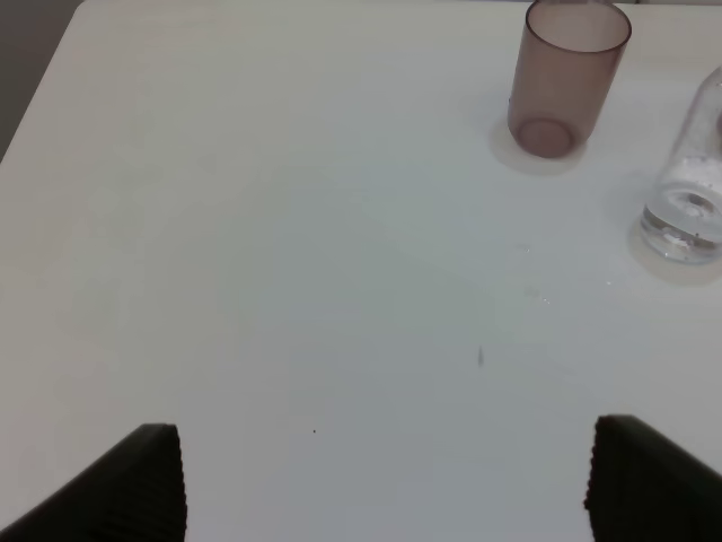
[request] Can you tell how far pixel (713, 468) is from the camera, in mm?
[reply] That's 329 millimetres.
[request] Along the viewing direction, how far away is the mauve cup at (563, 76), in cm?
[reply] 43 centimetres, roughly.
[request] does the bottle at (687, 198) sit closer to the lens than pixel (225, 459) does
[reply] No.
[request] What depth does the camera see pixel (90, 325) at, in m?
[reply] Approximately 0.38 metres.
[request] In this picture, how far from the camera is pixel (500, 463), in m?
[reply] It's roughly 0.33 metres from the lens.
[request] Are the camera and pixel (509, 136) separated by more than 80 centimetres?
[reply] No.
